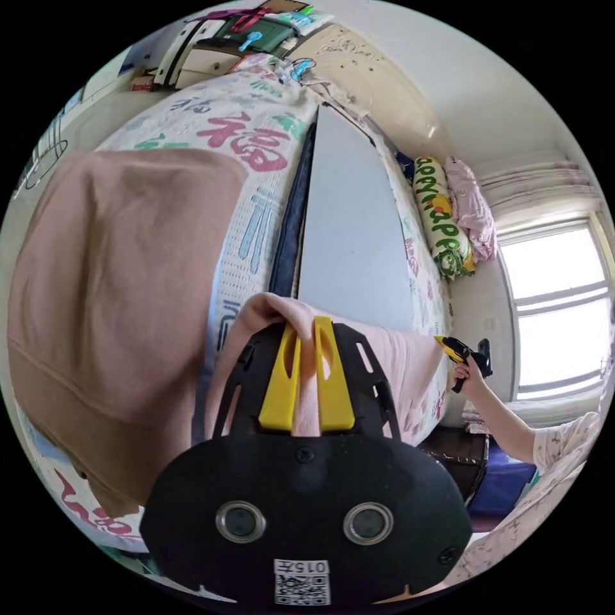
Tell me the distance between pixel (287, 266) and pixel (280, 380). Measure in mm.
191

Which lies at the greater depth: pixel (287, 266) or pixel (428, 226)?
pixel (428, 226)

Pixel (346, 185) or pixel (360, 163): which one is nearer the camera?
pixel (346, 185)

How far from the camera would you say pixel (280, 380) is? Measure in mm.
77

